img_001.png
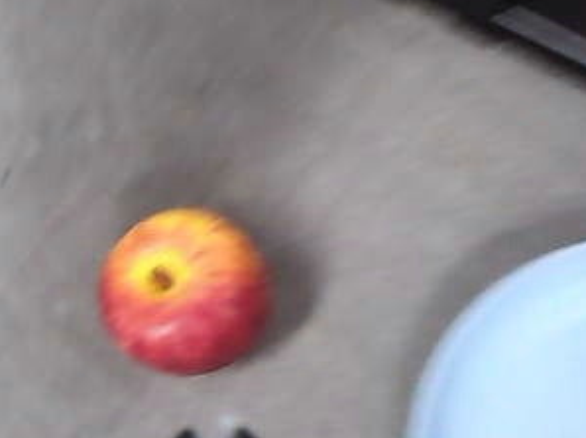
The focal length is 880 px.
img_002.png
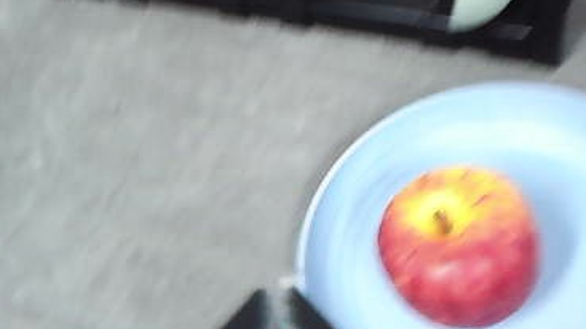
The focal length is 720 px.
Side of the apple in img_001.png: left.
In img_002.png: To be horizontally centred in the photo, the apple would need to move left.
